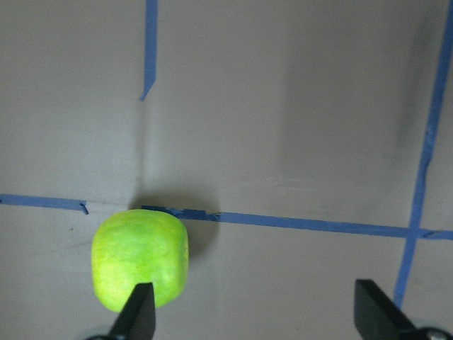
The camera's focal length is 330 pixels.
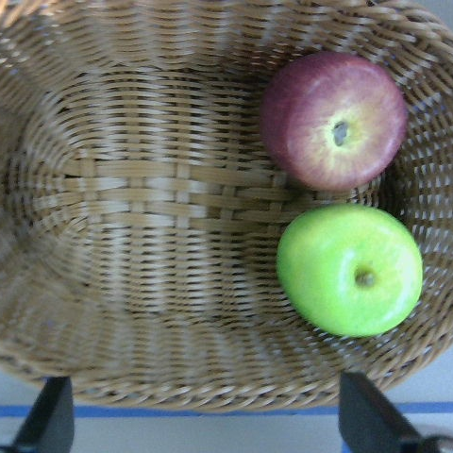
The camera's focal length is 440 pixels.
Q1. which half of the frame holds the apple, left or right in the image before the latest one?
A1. Left.

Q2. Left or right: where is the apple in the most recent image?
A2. Right.

